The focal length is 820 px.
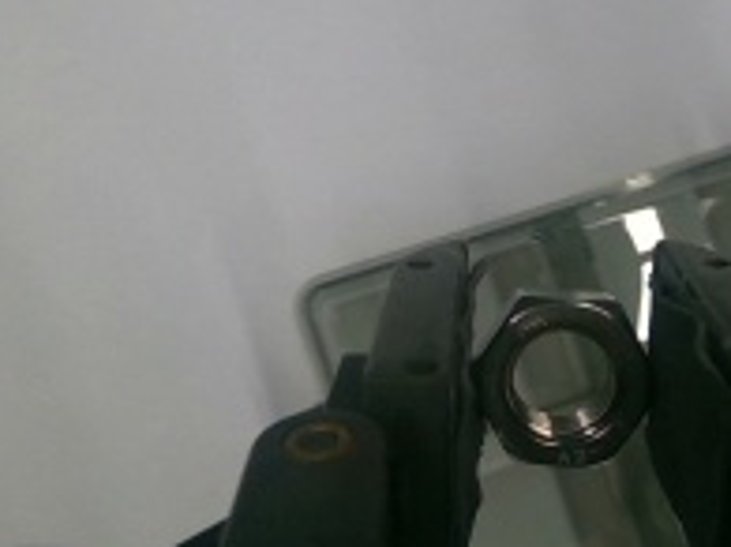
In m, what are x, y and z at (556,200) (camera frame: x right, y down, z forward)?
(0.053, -0.020, 0.221)

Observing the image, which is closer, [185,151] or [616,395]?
[616,395]

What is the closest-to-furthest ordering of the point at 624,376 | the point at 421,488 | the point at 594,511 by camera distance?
the point at 421,488 < the point at 624,376 < the point at 594,511

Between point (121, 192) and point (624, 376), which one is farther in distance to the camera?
point (121, 192)

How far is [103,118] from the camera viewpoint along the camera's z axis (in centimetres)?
22.4

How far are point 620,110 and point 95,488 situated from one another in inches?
6.74

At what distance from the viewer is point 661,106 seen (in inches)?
8.75

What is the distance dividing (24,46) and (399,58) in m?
0.097

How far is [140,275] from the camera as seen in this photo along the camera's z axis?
0.221 meters

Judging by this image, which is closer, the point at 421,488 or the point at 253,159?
the point at 421,488

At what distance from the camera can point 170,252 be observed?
0.727ft

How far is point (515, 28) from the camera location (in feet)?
0.737

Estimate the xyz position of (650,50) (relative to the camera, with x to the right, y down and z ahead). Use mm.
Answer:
(82, -64, 223)

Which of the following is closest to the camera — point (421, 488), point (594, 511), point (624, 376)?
point (421, 488)

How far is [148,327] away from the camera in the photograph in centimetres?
22.0

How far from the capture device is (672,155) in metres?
0.222

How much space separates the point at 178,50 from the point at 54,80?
0.105 feet

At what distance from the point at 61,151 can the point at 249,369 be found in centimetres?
7.4

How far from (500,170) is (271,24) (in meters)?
0.073

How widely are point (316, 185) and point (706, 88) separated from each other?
11.4 cm

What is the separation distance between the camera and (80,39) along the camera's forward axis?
22.5 centimetres

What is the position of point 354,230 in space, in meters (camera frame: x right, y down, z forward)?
(-0.002, -0.012, 0.221)

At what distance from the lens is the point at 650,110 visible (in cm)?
22.2
